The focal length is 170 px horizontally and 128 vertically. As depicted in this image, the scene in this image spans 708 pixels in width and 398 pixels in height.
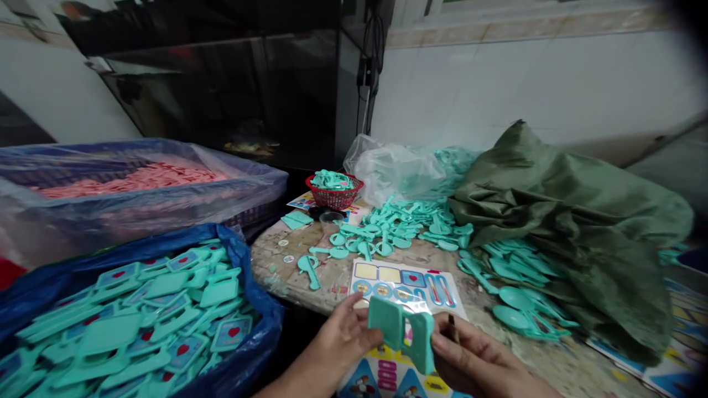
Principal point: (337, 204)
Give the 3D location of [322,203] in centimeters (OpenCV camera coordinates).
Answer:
(-5.0, -0.3, 56.9)

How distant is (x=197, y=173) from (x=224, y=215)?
630mm

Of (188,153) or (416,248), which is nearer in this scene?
(416,248)

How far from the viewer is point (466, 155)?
2.632 feet

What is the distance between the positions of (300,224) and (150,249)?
0.340 m

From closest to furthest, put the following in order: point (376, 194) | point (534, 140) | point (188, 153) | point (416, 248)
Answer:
point (416, 248), point (376, 194), point (534, 140), point (188, 153)

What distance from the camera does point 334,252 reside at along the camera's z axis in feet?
1.419

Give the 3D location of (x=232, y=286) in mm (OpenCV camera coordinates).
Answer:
(-205, 213, 337)

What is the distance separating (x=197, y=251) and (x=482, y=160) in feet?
3.296

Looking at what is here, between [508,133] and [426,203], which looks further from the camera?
[508,133]

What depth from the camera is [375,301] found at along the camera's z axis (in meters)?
0.225

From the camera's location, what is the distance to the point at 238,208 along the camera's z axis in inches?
21.55

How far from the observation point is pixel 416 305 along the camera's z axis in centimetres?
32.2

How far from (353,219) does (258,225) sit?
55.4 cm

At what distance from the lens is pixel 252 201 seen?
59.9 centimetres

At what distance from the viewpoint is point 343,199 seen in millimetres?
554

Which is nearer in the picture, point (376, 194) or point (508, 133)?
point (376, 194)

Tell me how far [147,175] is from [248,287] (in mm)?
996

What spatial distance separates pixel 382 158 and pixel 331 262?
0.421 m

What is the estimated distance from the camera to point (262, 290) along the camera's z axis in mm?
317

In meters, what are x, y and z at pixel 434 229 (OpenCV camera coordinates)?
(0.282, 0.098, 0.504)

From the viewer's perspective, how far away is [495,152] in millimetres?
666

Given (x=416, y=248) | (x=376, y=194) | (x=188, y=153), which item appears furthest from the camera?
(x=188, y=153)
